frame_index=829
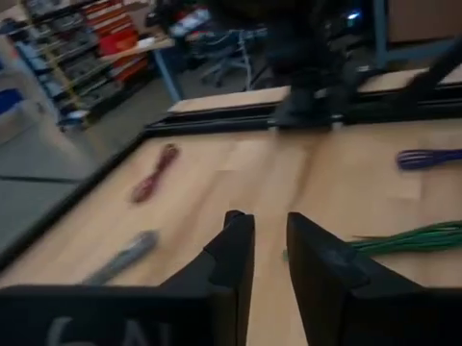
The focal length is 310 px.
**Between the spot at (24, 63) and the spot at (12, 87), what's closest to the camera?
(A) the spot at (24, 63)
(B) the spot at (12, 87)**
(A) the spot at (24, 63)

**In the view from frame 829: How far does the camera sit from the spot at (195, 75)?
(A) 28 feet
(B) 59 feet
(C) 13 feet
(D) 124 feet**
(C) 13 feet

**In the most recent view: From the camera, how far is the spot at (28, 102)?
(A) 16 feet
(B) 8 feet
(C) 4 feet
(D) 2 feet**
(A) 16 feet

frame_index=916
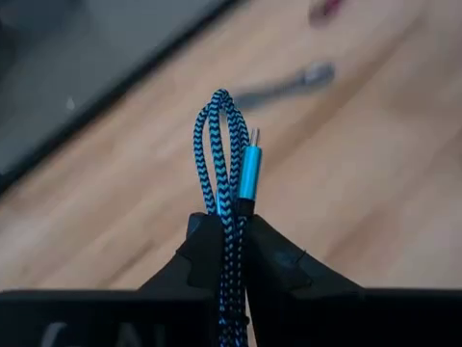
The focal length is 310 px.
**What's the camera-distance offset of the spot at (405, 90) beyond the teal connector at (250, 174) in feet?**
1 foot.

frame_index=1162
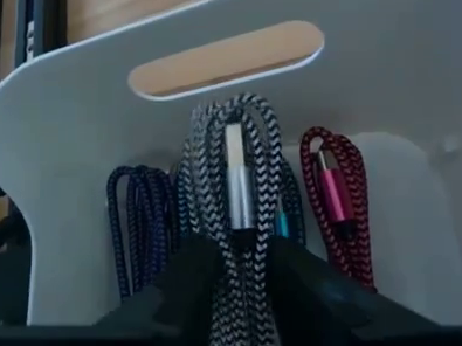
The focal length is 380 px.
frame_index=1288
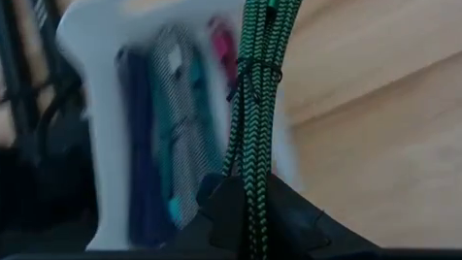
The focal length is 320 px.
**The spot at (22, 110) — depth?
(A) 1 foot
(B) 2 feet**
(A) 1 foot

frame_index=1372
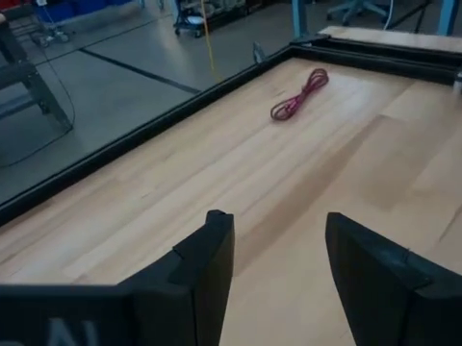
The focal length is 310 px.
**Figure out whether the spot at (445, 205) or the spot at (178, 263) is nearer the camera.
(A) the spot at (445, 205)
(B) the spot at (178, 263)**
(B) the spot at (178, 263)

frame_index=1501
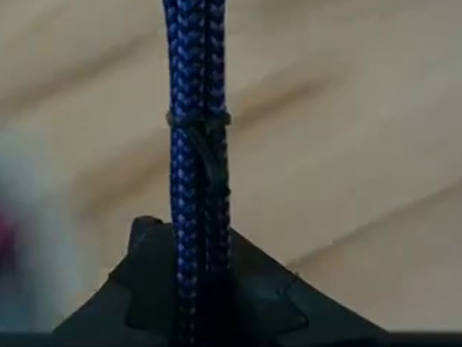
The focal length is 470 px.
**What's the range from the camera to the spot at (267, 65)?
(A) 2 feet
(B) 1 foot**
(B) 1 foot

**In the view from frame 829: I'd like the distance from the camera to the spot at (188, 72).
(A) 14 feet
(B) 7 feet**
(A) 14 feet

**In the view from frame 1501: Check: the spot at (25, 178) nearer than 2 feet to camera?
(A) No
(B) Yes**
(B) Yes

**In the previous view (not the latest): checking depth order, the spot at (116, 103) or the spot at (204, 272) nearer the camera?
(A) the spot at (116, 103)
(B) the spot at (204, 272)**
(B) the spot at (204, 272)

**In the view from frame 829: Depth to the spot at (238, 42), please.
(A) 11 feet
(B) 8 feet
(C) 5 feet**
(A) 11 feet

